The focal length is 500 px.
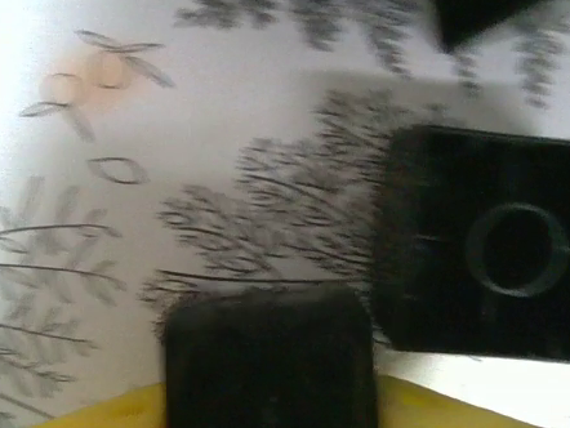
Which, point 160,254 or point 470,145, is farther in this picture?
point 160,254

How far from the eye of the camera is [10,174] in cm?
8.8

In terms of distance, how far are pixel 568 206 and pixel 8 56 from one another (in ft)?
0.305

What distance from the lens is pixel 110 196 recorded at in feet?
0.293

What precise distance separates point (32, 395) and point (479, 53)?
0.339 ft

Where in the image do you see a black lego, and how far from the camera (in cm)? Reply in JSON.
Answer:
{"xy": [272, 393], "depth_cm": 7.3}

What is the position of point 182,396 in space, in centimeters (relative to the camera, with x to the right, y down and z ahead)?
(-1.5, 2.7, 7.3)

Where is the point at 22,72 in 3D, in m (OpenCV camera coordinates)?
(-0.046, -0.025, 0.086)

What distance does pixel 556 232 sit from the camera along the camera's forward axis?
0.072m

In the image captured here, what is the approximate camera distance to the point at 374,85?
0.295 ft

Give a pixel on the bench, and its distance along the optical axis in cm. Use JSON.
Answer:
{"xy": [1, 168], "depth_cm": 8.7}

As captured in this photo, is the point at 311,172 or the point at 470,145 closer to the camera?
the point at 470,145

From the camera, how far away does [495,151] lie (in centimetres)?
7.1

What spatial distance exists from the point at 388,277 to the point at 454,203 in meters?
0.017

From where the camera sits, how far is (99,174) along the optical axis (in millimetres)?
89

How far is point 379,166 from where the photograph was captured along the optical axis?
92mm

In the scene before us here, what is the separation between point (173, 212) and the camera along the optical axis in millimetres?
90
